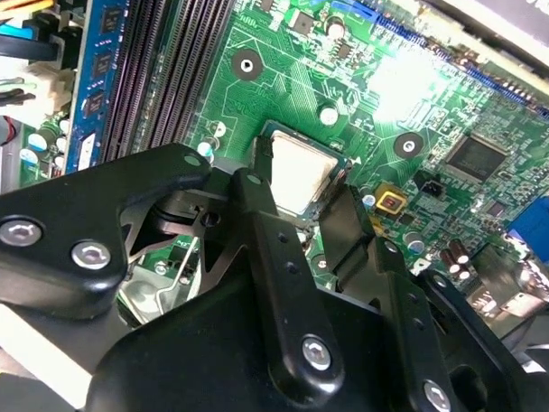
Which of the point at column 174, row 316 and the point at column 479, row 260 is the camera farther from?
The point at column 479, row 260.

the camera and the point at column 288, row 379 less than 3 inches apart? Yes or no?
Yes.

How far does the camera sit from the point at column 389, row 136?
6 inches.

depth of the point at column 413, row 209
7 inches.

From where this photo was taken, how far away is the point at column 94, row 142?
6 inches.

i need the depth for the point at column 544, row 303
6 inches.

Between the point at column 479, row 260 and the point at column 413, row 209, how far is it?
2 inches.

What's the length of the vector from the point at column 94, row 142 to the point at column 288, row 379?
5 inches.

